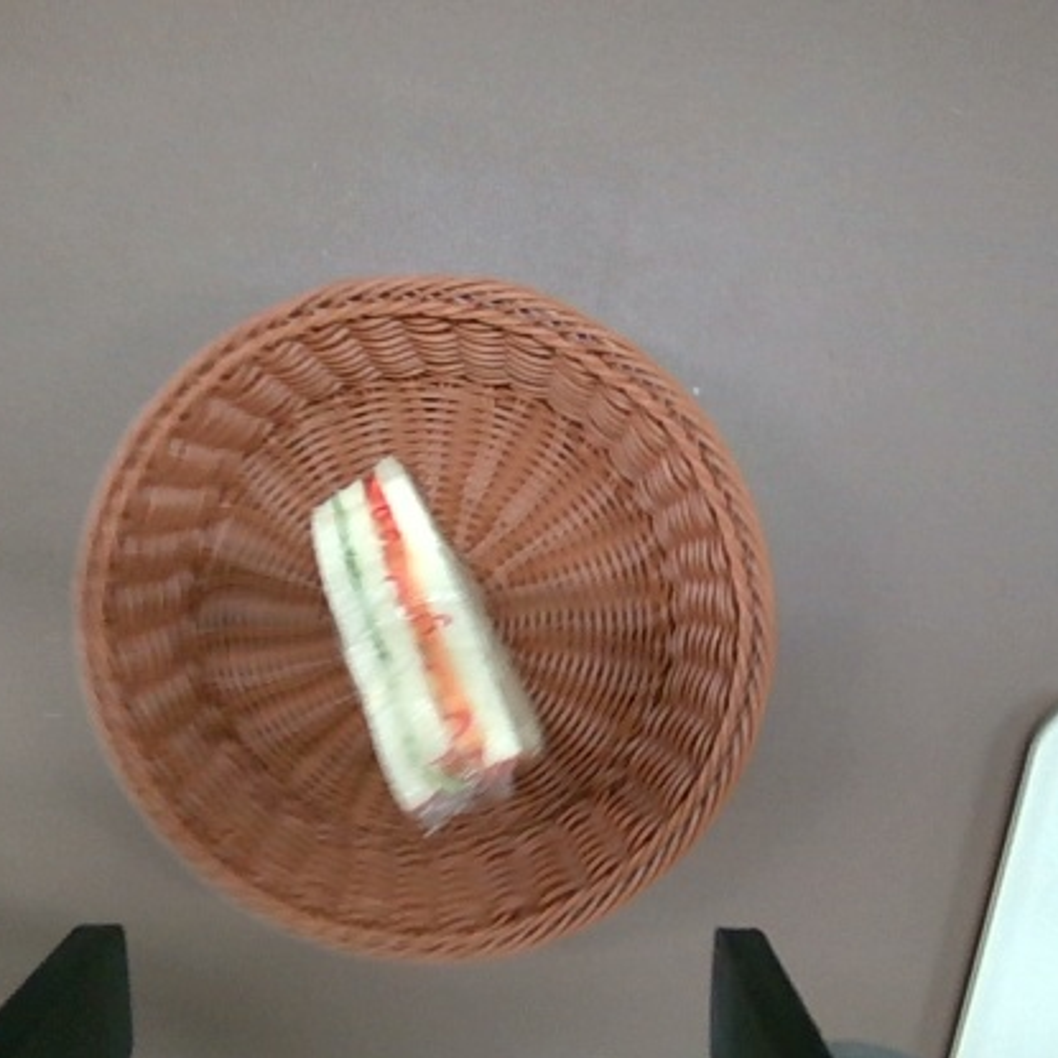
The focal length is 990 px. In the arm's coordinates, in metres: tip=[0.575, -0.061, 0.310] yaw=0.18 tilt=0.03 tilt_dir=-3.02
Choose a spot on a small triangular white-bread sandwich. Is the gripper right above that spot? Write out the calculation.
Small triangular white-bread sandwich: pixel (419, 648)
Where the gripper would land: (479, 682)
Gap right in the picture ≈ -0.023 m
Gap up in the picture ≈ 0.010 m
Picture right, in the arm's axes = (cos(yaw), sin(yaw)) = (cos(0.18), sin(0.18)) = (0.984, 0.179)
Picture up, in the arm's axes = (-sin(yaw), cos(yaw)) = (-0.179, 0.984)
Move = gap right × picture right + gap up × picture up = -0.023 × (0.984, 0.179) + 0.010 × (-0.179, 0.984) = (-0.024, 0.006) m
New position = tip + move = (0.575, -0.061) + (-0.024, 0.006) = (0.551, -0.055) m
Distance to move = √((-0.024)² + 0.006²) = 0.025 m
Lined up (within 0.02 m)? 0.025 ≥ 0.02, so no
